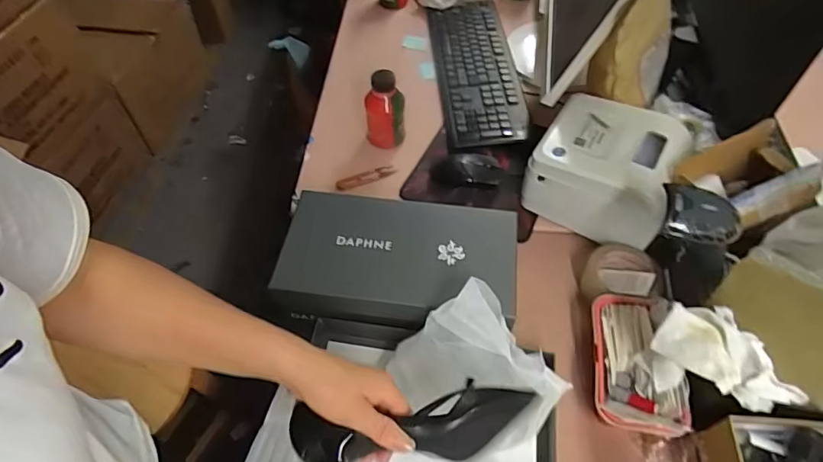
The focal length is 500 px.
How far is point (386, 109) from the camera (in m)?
0.801
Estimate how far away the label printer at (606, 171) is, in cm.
73.7
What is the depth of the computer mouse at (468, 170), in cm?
82.1
